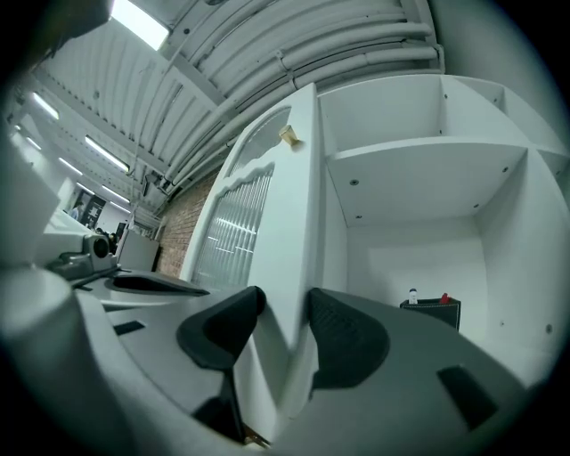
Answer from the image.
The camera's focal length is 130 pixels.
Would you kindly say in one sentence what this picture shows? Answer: It shows a wide-angle view from a gripper facing an open white cabinet in a large room with strip lighting.
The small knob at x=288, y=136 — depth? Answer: Around 5.6 in
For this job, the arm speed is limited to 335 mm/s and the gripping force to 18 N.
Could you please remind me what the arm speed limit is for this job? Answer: The arm speed limit is 335 mm/s.
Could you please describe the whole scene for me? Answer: A gripper with dark fingertips is in front of a white cabinet whose door, fitted with ribbed translucent panels, stands open. Inside the cabinet are mostly empty shelves, with a small dark container holding a few items lower down. Behind it are a brick wall, a white ceiling with exposed pipes, and bright strip lights.
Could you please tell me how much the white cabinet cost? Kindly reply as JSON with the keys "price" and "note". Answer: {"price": null, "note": "The price of the cabinet can't be told from the photo."}
